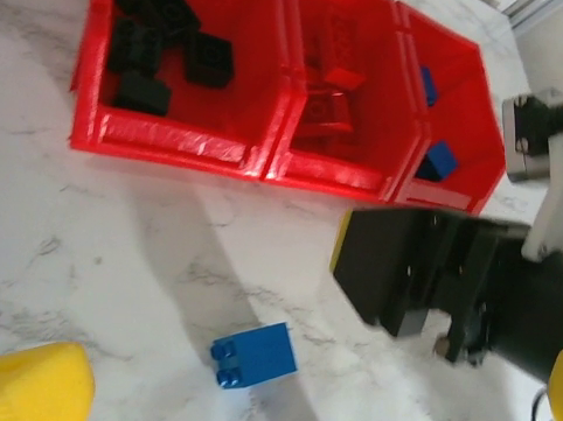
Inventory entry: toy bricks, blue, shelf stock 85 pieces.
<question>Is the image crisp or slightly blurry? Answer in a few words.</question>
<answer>Slightly blurry</answer>
<question>The point at x=70, y=358 is how far from the camera? Reply in plain English.</question>
<answer>From the viewpoint of this photo, the point at x=70, y=358 is 3.6 inches away.</answer>
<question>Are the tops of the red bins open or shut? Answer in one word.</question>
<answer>Open</answer>
<question>how far between the marble desk near x=84, y=276 and the red translucent bins near x=166, y=142
Reply in plain English.</question>
<answer>A string stretched from the marble desk near x=84, y=276 to the red translucent bins near x=166, y=142 would measure 3.6 inches.</answer>
<question>Say whether the red translucent bins near x=166, y=142 is located less than 30 inches from the camera that shot this. (Y/N)</question>
<answer>Y</answer>
<question>I'm wondering how far the point at x=58, y=241 is from the point at x=56, y=148. Reply in plain English.</question>
<answer>The actual distance between the point at x=56, y=148 and the point at x=58, y=241 is close to 2.3 inches.</answer>
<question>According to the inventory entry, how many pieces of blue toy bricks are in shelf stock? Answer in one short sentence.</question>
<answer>There are 85 pieces in shelf stock.</answer>
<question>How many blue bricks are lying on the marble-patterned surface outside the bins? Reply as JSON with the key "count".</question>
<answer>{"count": 1}</answer>
